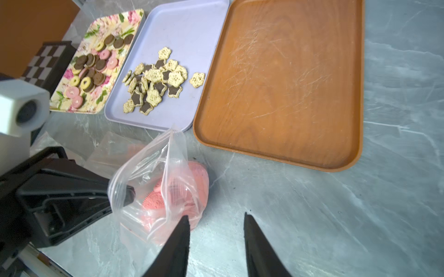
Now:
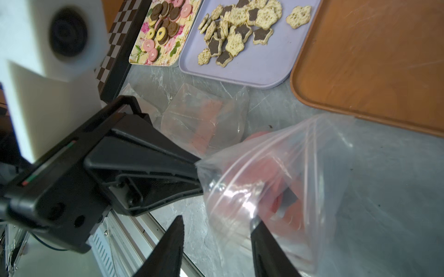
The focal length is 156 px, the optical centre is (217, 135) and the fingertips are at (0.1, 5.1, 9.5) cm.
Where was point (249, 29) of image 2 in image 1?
[164, 86]
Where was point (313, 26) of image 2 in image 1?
[205, 88]
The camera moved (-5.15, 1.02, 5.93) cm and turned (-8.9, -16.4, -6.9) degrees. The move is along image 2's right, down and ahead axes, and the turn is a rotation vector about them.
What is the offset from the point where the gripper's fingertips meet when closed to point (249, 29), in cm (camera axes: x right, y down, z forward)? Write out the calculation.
In image 1: (164, 86)
Lens distortion: small
With the camera's turn undone = (164, 86) rotated by (8.9, 16.4, 6.9) degrees = (216, 57)
Disparity in x = 216 - 249 = -33 px
Pixels from centre = 216 - 217 = -1 px
Depth = (focal length * move right - pixels from centre * move ahead) / disparity = (156 * (-5.15) - (-1) * 5.93) / (-33) = (-803.4 - (-5.93)) / (-33) = -797.47 / (-33) = 24.2 cm
Right of the camera ~ 5.0 cm
Down from the camera ~ -15.4 cm
From the fingertips = (right, down, depth) - fingertips = (5.0, -15.4, 24.2) - (0.1, 5.1, 9.5) = (4.9, -20.5, 14.7) cm
Between the fingers? no
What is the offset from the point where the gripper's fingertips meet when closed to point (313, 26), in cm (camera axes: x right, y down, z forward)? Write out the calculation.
In image 1: (205, 88)
Lens distortion: small
With the camera's turn undone = (205, 88) rotated by (8.9, 16.4, 6.9) degrees = (259, 60)
Disparity in x = 259 - 313 = -54 px
Pixels from centre = 259 - 217 = 42 px
Depth = (focal length * move right - pixels from centre * move ahead) / disparity = (156 * (-5.15) - 42 * 5.93) / (-54) = (-803.4 - 249.06) / (-54) = -1052.46 / (-54) = 19.5 cm
Right of the camera ~ 12.2 cm
Down from the camera ~ -12.7 cm
From the fingertips = (right, down, depth) - fingertips = (12.2, -12.7, 19.5) - (0.1, 5.1, 9.5) = (12.1, -17.8, 10.0) cm
Between the fingers? no
